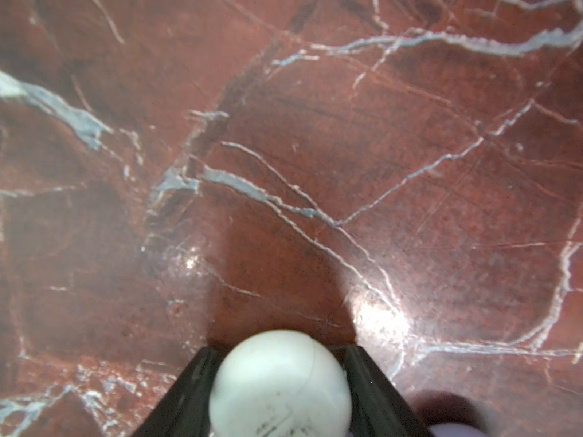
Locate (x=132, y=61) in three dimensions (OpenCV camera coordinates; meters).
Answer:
(-0.048, -0.044, 0.070)

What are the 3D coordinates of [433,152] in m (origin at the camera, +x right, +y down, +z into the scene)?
(0.046, -0.020, 0.081)

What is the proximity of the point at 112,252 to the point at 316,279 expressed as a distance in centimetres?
7.3

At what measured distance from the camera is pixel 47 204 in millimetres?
79

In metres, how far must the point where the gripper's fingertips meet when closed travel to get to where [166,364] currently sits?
0.046

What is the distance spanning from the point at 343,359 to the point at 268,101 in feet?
0.304

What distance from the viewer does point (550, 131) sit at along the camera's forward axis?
8.1cm

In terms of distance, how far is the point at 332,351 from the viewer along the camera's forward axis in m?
0.097

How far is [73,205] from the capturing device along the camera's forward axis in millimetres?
79

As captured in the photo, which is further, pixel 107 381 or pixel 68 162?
pixel 107 381

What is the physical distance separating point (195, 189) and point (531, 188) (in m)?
0.112

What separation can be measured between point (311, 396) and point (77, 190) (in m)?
0.098

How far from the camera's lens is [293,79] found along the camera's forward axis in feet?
0.242

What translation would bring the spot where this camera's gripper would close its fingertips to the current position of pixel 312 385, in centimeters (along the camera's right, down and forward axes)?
(1.1, -0.2, -1.9)

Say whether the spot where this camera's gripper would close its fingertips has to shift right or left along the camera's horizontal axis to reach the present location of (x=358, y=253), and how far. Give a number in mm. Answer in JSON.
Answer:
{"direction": "right", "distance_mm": 28}

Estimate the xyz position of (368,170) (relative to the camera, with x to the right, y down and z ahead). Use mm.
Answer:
(25, -15, 81)

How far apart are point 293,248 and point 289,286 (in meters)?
0.014

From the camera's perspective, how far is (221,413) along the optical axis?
0.075 meters

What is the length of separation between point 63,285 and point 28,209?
0.028m

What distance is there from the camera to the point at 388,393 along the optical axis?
0.070m

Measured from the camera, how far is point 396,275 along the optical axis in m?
0.091

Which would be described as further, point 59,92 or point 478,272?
point 478,272

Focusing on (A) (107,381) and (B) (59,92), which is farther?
(A) (107,381)

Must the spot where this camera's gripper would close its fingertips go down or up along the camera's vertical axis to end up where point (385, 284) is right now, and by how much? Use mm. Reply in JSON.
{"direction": "up", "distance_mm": 27}

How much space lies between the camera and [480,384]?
104 mm
